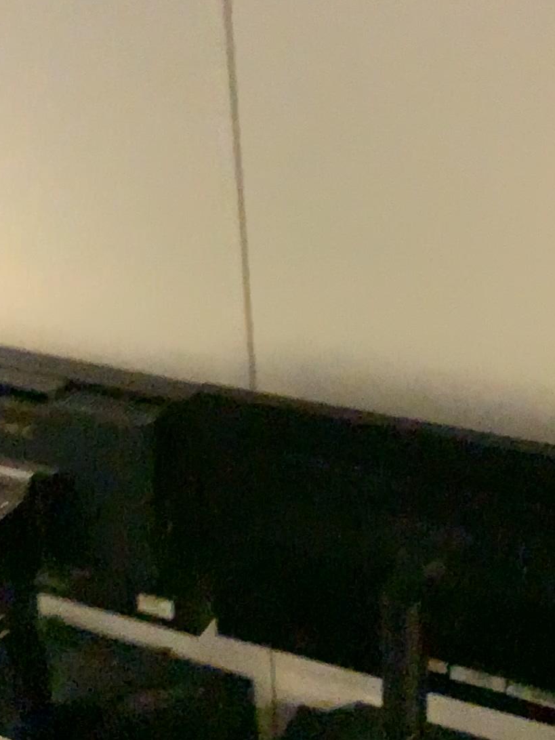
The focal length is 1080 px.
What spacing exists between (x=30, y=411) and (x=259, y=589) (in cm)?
35

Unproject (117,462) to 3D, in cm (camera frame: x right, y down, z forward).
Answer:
(-19, 11, 131)

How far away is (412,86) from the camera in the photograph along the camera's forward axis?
3.47 feet

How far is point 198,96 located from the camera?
1.17m

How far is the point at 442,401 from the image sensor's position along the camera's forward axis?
1.21 meters

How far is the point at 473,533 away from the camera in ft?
3.69

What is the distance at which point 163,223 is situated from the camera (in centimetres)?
127

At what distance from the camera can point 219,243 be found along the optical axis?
1244 millimetres

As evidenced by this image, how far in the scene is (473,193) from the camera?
42.4 inches

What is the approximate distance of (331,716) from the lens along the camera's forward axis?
1.47 meters

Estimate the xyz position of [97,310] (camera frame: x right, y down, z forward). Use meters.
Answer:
(-0.23, -0.08, 1.39)

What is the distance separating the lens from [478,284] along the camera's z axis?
112cm

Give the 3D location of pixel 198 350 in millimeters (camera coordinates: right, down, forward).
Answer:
(-95, -24, 1327)
